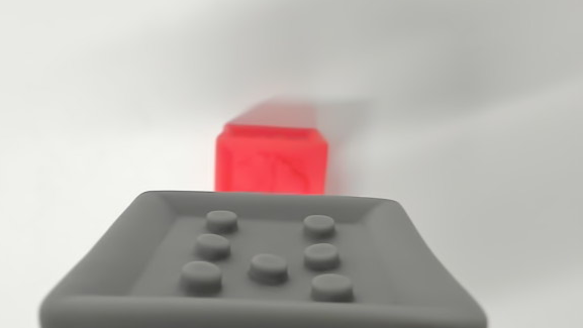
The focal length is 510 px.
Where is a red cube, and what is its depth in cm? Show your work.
Pixel: (261, 157)
Opposite edges: (216, 157), (326, 160)
Apparent size = √((326 − 216)² + (160 − 157)²) = 110 px
Physical size ≈ 5.2 cm
Depth = focal length × physical size ÷ apparent size = 510 × 5.2 ÷ 110 = 24.1 cm
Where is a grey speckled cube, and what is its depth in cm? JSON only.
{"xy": [229, 324], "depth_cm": 6.9}
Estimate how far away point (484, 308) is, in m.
0.321
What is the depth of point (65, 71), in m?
0.284
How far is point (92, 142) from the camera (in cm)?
29.5
